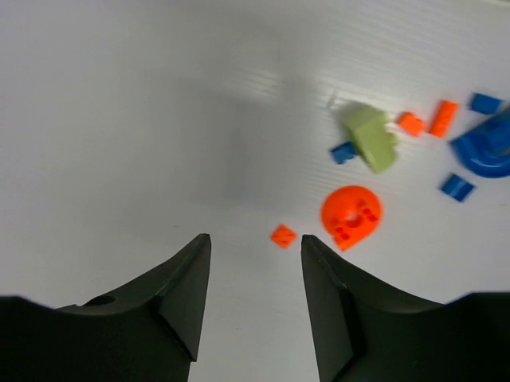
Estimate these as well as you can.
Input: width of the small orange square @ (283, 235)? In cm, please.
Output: 1.8 centimetres
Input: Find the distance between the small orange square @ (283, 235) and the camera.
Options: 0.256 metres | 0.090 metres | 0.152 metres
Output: 0.256 metres
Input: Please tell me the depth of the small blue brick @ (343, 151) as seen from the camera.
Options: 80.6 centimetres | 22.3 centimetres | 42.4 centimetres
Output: 22.3 centimetres
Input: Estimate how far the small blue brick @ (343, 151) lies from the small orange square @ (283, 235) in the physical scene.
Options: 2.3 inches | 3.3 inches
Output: 3.3 inches
